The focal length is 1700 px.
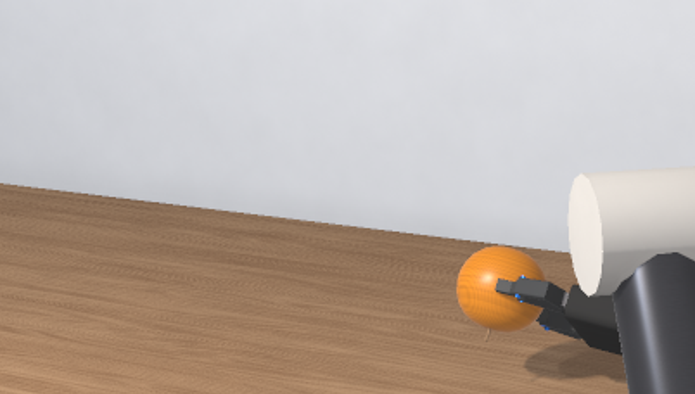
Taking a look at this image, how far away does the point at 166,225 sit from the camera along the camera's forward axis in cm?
200.4

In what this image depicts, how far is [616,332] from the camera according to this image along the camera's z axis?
1331 mm

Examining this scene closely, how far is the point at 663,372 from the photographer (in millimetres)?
977

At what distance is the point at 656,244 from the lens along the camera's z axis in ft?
3.268

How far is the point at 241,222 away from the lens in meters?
2.010

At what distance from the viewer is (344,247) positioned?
1886mm

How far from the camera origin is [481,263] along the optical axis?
1397 mm
